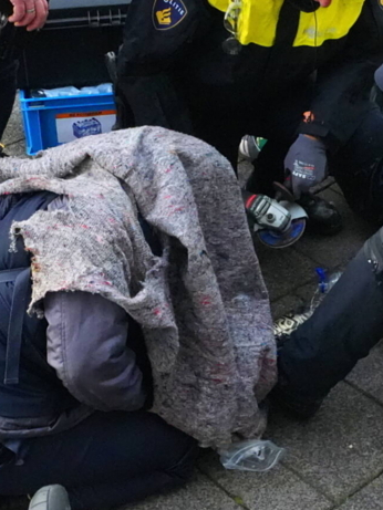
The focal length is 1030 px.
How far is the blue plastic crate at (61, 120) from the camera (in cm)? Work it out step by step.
Edge pixels: (22, 124), (116, 110)
True size ~ 35.8 cm
Apparent size = sqrt((116 - 22)**2 + (124 - 110)**2) = 95 px
Depth = focal length * true size / apparent size = 1030 * 35.8 / 95 = 388.1 cm
